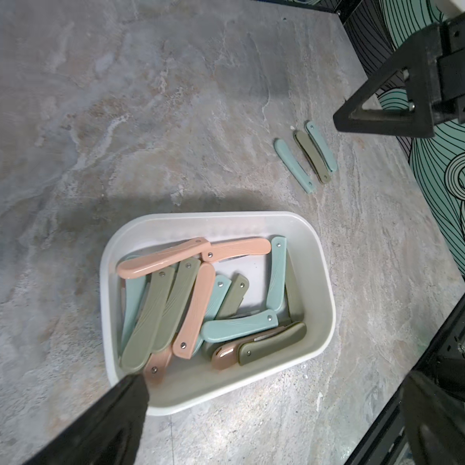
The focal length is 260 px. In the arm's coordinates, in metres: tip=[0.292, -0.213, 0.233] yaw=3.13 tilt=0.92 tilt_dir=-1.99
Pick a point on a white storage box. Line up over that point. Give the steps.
White storage box: pixel (194, 383)
Where the gripper would land: (178, 355)
Offset right in the image ≈ 0.015 m
Offset up in the image ≈ -0.023 m
Image right, in the arm's axes = (cos(yaw), sin(yaw)) = (cos(3.13), sin(3.13)) = (-1.000, 0.012)
Image up, in the arm's axes = (-sin(yaw), cos(yaw)) = (-0.012, -1.000)
Move = offset right · image right + offset up · image up = 0.015 · (-1.000, 0.012) + (-0.023) · (-0.012, -1.000) = (-0.015, 0.023) m
Goal = tip + move = (0.292, -0.213) + (-0.015, 0.023) = (0.277, -0.190) m
Distance to move = √((-0.015)² + 0.023²) = 0.027 m
Lined up already (within 0.02 m)? 0.027 ≥ 0.02, so no
